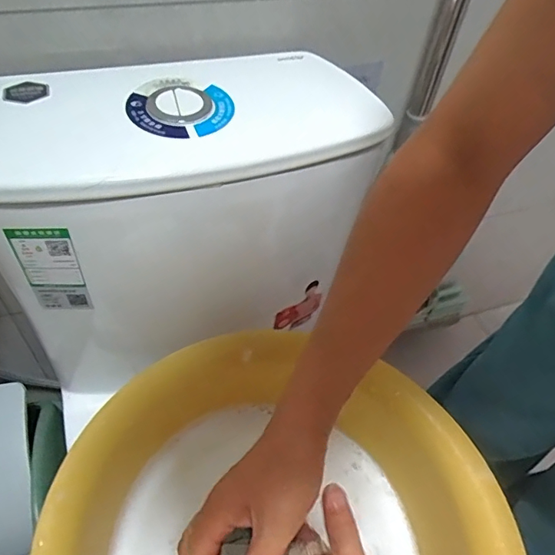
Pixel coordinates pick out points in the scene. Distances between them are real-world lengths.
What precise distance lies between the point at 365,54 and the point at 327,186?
0.155m

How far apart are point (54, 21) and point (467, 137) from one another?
14.16 inches

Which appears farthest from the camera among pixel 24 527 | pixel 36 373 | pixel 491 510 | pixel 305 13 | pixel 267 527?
pixel 36 373

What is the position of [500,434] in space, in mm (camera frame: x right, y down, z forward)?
(282, 201, 592)

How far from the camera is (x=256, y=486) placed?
0.937ft

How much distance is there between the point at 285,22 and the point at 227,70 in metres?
0.082

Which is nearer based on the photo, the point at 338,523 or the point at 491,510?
the point at 338,523

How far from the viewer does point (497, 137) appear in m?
0.298

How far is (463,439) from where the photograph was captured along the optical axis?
415mm

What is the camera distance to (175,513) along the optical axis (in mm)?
431

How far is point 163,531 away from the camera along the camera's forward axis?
41.6cm

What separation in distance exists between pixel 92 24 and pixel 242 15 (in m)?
0.145

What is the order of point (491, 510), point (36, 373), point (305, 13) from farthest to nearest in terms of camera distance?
point (36, 373)
point (305, 13)
point (491, 510)

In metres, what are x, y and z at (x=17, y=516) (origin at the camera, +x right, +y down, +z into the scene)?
(-0.328, 0.301, 0.549)

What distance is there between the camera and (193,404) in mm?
444

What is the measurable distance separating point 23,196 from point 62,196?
0.087 feet

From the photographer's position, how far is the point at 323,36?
0.523 meters

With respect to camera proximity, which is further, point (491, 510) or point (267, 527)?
point (491, 510)

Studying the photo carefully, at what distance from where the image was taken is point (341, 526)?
0.289 m

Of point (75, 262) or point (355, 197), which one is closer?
point (75, 262)

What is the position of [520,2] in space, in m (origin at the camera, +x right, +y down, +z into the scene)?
(0.132, -0.149, 0.266)

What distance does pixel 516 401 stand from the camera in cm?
55.5

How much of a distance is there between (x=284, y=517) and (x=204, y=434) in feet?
0.731
